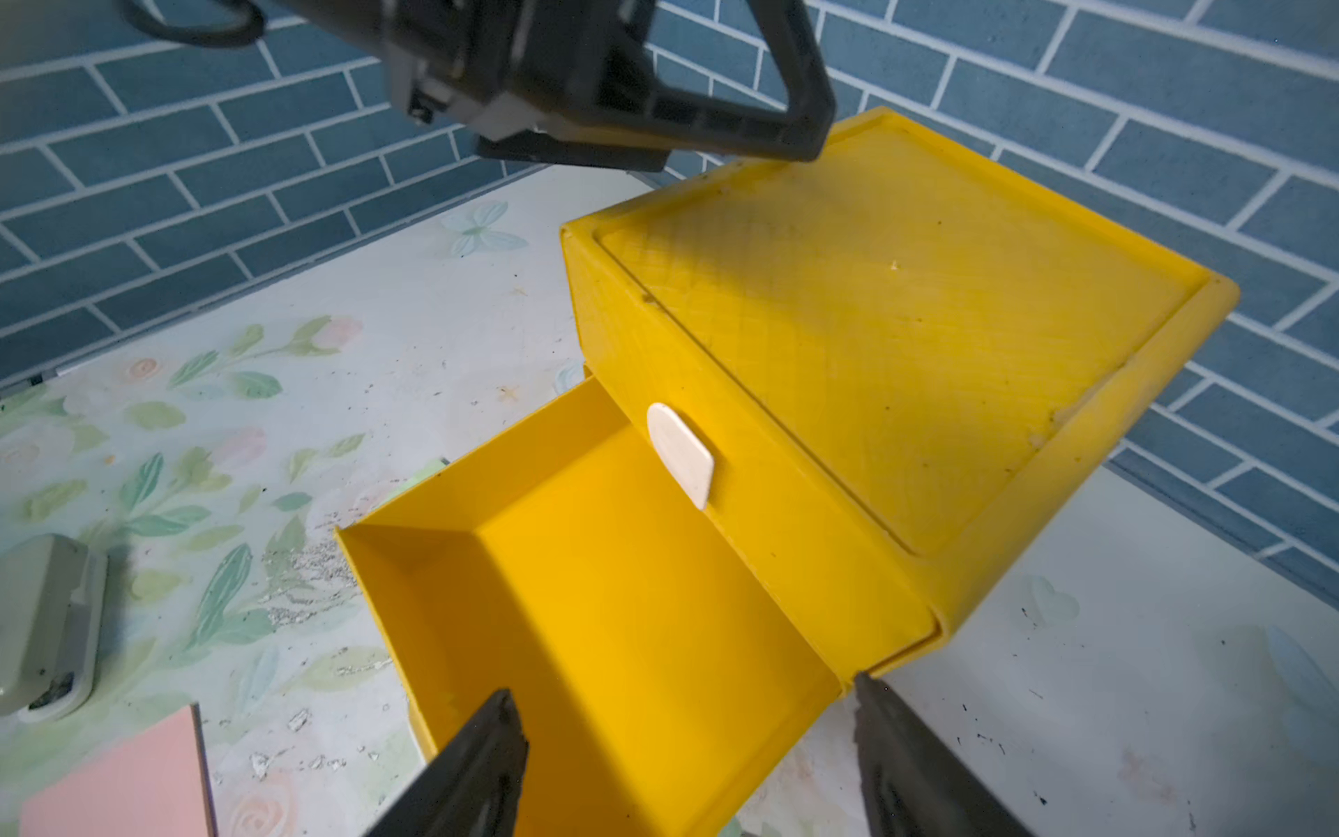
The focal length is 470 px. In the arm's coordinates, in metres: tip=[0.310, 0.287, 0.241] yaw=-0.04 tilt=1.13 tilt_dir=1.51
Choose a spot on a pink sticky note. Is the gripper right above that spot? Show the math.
Pink sticky note: pixel (137, 792)
Where the gripper would land: (662, 785)
Error right in the image ≈ -0.294 m
Error up in the image ≈ -0.007 m
Image right, in the arm's axes = (cos(yaw), sin(yaw)) = (cos(-0.04), sin(-0.04)) = (0.999, -0.040)
Image up, in the arm's axes = (-sin(yaw), cos(yaw)) = (0.040, 0.999)
Move = error right × image right + error up × image up = -0.294 × (0.999, -0.040) + (-0.007) × (0.040, 0.999) = (-0.294, 0.005) m
New position = tip + move = (0.310, 0.287) + (-0.294, 0.005) = (0.016, 0.292) m
Distance to move = √((-0.294)² + 0.005²) = 0.294 m
Lined up (within 0.02 m)? 0.294 ≥ 0.02, so no
